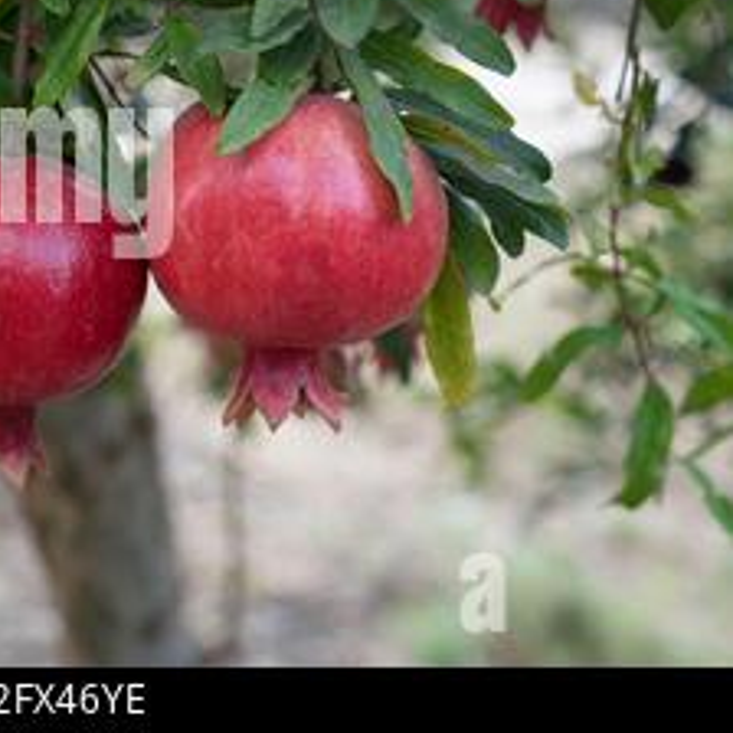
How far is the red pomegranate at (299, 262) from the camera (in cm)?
92.6
